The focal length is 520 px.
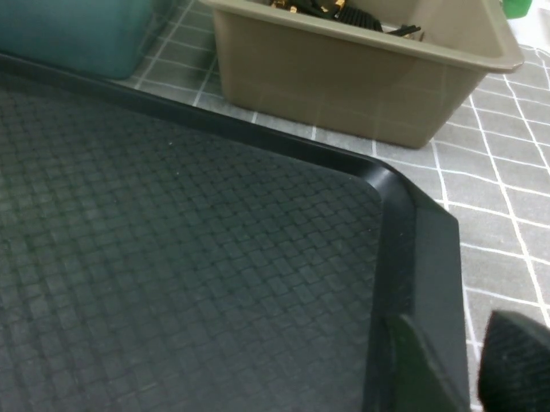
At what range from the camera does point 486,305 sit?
297 mm

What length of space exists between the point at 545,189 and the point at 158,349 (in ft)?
1.036

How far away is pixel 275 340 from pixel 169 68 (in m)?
0.276

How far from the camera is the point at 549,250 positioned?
343mm

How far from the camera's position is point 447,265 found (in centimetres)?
27.5

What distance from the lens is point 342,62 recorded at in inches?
13.67

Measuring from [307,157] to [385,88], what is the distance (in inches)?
2.79

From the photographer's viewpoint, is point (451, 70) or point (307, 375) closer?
point (307, 375)

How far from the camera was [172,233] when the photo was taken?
28.2 centimetres

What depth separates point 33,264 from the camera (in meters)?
0.249

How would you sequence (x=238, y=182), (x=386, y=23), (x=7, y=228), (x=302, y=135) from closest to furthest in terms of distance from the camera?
(x=7, y=228)
(x=238, y=182)
(x=302, y=135)
(x=386, y=23)

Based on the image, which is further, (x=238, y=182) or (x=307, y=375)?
(x=238, y=182)

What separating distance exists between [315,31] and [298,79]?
4.5 centimetres

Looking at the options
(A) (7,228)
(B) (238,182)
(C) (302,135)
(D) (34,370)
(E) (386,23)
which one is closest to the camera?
(D) (34,370)

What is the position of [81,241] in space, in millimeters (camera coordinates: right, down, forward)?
(-100, 18, 265)

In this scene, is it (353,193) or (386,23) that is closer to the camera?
(353,193)

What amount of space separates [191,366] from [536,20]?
2.196 feet

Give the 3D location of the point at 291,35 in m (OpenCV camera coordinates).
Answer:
(0.011, -0.110, 0.338)

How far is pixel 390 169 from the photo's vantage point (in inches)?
13.69

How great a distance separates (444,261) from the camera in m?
0.276

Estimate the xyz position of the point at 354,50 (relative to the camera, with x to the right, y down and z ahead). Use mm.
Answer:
(51, -100, 339)

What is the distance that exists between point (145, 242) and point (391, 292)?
0.131m

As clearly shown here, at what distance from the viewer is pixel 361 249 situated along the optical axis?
0.302 metres
